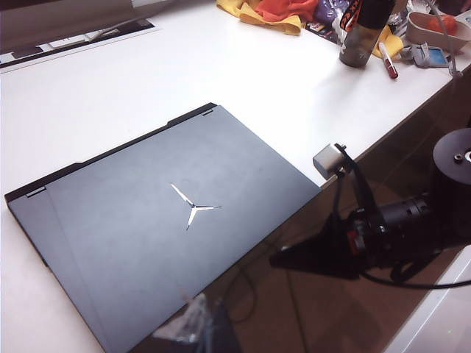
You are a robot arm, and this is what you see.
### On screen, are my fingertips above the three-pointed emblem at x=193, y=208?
no

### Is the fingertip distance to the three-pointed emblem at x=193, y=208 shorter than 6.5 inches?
no

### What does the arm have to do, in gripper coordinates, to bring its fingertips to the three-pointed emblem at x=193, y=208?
left: 2.4 inches; down: 7.3 inches; forward: 12.7 inches

